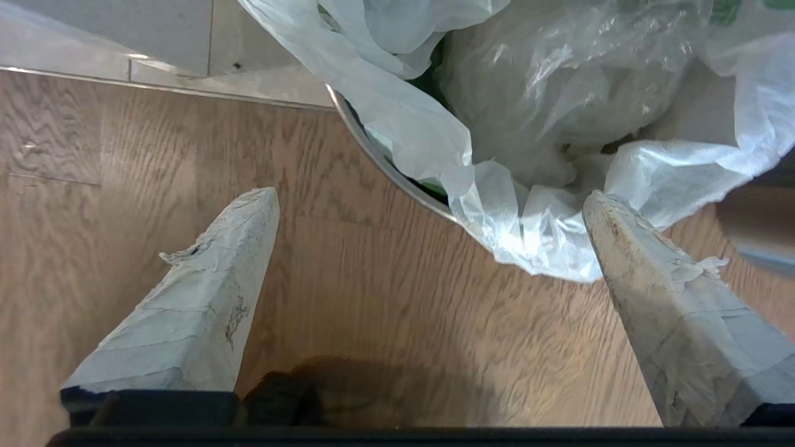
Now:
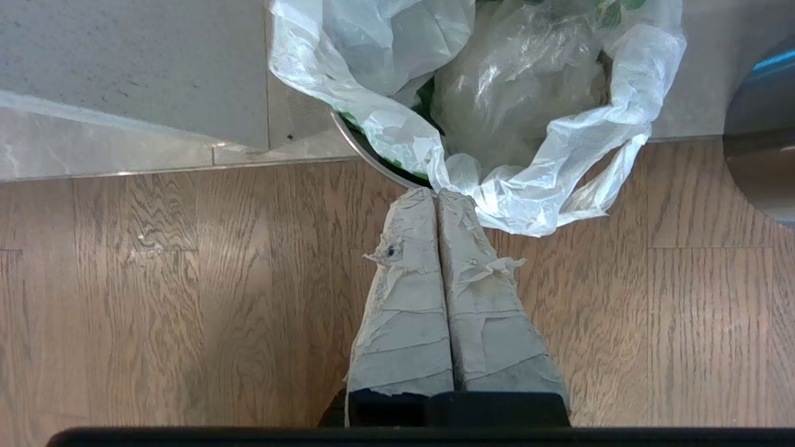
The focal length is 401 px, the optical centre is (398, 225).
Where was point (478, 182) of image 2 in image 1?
[518, 214]
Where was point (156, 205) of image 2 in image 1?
[44, 118]
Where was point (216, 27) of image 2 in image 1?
out of view
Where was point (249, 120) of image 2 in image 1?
[184, 32]
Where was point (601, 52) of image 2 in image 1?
[697, 56]
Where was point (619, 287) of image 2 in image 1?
[581, 299]
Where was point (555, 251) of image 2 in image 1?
hidden
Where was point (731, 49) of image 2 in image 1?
hidden
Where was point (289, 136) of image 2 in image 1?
[236, 65]
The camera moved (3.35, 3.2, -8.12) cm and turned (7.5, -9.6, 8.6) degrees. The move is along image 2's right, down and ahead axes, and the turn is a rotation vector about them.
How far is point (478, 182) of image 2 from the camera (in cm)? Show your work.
Match in image 1: (518, 214)
Lens distortion: small
Without the rotation = (518, 214) rotated by (-7.5, 9.6, -8.6) degrees = (597, 243)
Parallax in x = 597 - 478 = 119 px
Pixels from centre = 597 - 398 = 199 px
Depth = (focal length * move right - pixels from centre * move ahead) / parallax = (401 * 3.35 - 199 * (-8.12)) / 119 = (1343.35 - (-1615.88)) / 119 = 2959.23 / 119 = 24.9 cm
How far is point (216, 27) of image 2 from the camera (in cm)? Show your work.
Match in image 1: out of view, so can't triangulate
Depth ~ 50.5 cm
